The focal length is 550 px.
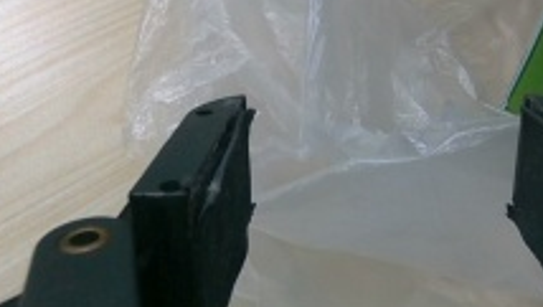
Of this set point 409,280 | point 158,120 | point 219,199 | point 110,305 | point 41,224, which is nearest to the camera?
point 110,305

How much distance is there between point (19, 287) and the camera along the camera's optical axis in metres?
0.204

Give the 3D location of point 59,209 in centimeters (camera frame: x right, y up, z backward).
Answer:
(-7.8, -2.0, -22.1)

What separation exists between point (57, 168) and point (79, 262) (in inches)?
6.89

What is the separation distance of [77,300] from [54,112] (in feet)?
0.667

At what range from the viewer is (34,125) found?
0.246 metres

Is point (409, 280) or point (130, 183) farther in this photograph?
point (130, 183)

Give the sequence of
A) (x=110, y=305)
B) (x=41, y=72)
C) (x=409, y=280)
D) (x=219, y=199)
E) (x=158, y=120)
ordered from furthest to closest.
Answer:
(x=41, y=72) > (x=409, y=280) > (x=158, y=120) > (x=219, y=199) > (x=110, y=305)

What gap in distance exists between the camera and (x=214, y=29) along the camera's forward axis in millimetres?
145

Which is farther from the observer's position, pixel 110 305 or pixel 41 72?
pixel 41 72

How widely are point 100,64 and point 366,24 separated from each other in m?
0.156

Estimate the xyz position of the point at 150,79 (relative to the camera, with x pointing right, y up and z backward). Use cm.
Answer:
(-3.0, 1.9, -14.3)

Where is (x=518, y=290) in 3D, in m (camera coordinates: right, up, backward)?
(0.085, -0.047, -0.184)

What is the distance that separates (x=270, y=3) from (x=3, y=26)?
193 millimetres

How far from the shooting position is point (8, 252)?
0.212 m

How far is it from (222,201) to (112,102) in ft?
0.596

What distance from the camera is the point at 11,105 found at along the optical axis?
0.253m

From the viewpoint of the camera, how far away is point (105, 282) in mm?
65

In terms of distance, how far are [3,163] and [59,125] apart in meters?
0.025

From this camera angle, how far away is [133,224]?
0.247 feet

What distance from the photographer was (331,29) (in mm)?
141

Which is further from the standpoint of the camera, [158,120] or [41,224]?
[41,224]

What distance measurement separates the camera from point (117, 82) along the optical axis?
10.20 inches
